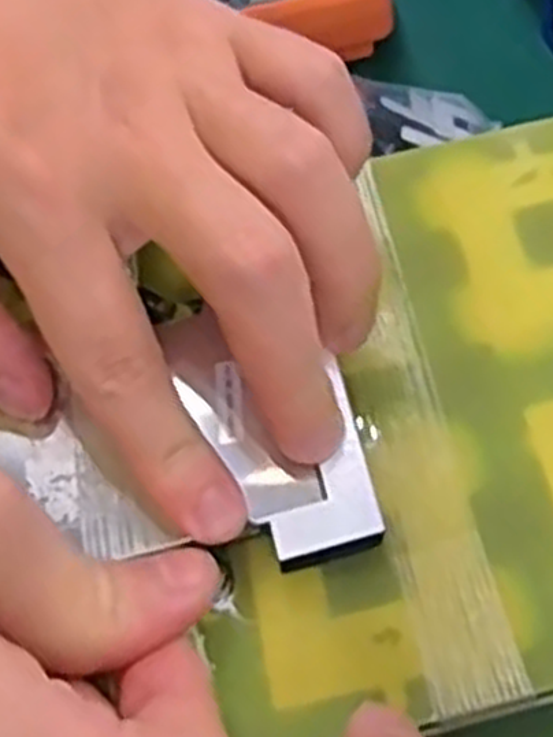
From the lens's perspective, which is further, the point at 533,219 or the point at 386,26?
the point at 386,26

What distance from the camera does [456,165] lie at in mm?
271

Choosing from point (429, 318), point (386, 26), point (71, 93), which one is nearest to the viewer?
point (71, 93)

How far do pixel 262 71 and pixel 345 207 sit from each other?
41 mm

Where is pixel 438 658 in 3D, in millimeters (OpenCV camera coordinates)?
(34, 59, 221)

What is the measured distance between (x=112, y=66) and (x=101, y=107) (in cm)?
1.1

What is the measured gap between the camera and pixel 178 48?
22.1 centimetres

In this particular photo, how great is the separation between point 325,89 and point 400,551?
10.4 centimetres

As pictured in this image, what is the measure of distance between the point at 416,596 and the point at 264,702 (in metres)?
0.04

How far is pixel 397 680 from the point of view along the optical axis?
221 millimetres

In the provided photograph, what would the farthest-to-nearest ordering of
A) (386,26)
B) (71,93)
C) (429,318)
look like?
(386,26)
(429,318)
(71,93)

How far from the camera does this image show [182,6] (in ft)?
0.75

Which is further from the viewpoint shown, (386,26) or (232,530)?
(386,26)

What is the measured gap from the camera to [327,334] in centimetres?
22.7

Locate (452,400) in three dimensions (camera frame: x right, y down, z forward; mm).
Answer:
(42, 7, 243)

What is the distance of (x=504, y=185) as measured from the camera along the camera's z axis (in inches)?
10.50

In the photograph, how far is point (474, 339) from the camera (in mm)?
250

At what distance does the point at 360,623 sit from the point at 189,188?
99mm

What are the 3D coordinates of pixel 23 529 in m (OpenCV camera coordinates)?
(-0.045, 0.028, 0.191)

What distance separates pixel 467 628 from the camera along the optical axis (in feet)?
0.73

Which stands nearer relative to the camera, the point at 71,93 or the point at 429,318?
the point at 71,93

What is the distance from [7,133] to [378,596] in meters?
0.12

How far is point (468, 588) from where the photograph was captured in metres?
0.23
